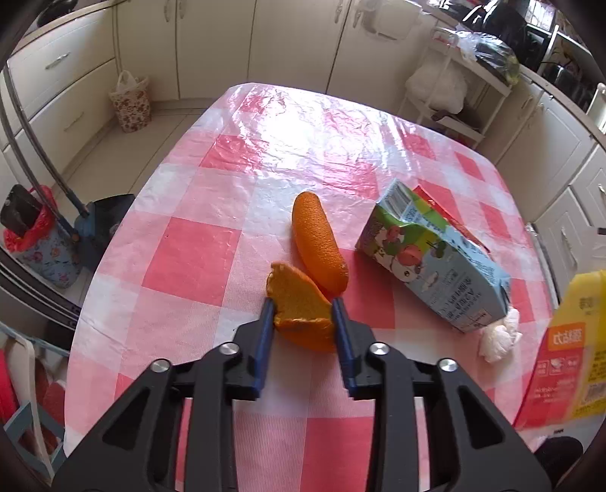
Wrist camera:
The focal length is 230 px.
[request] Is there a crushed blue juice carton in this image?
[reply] Yes
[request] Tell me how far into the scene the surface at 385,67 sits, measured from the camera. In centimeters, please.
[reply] 71.6 cm
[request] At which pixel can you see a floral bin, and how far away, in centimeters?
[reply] 131,100, 69.6 cm
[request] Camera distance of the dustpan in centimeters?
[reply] 53.6 cm
